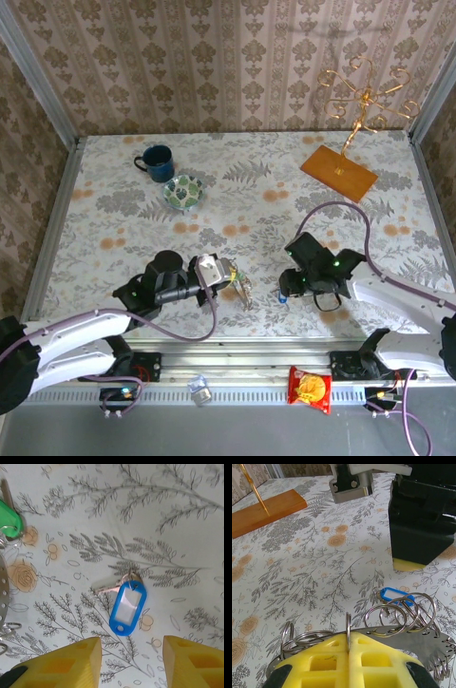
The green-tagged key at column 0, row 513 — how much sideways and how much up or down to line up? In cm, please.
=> 11.5 centimeters left, 5.5 centimeters up
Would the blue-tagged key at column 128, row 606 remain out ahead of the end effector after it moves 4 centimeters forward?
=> yes
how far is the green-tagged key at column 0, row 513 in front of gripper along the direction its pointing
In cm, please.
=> 9.8 centimeters
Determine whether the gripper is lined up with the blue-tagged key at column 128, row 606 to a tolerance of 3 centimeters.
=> yes
